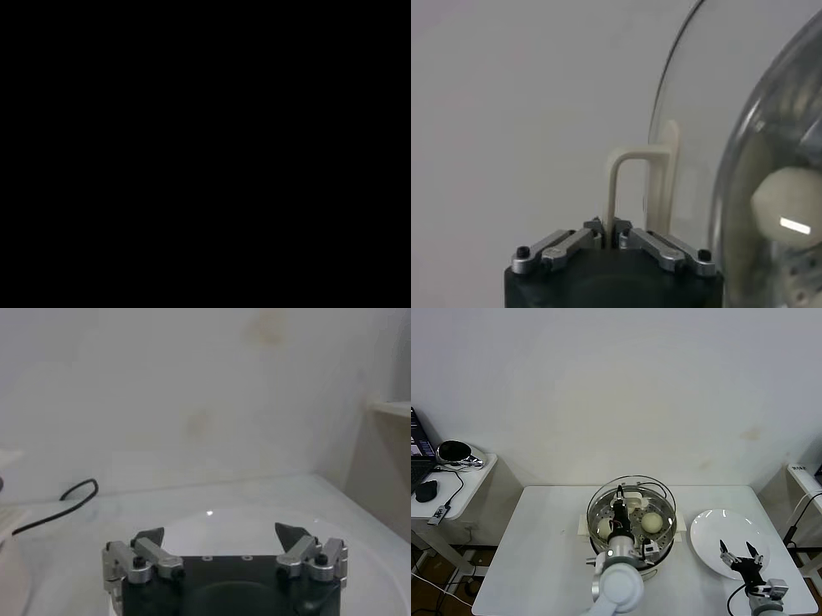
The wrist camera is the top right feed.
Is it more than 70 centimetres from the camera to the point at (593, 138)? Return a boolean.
False
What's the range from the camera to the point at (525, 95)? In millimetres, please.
480 millimetres.
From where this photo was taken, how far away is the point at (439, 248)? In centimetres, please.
49.9 centimetres.
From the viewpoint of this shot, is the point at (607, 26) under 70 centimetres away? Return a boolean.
True
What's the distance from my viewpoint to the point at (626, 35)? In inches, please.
19.1 inches.
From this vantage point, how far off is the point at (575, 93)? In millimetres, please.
489 millimetres.
